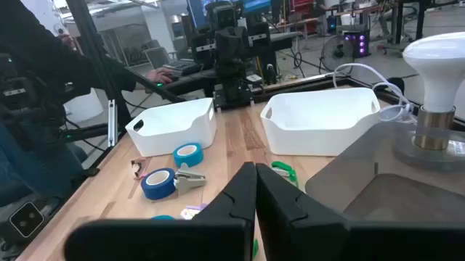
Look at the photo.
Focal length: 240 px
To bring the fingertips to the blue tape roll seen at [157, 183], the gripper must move 14.3 centimeters to the left, 17.2 centimeters down and 25.4 centimeters forward.
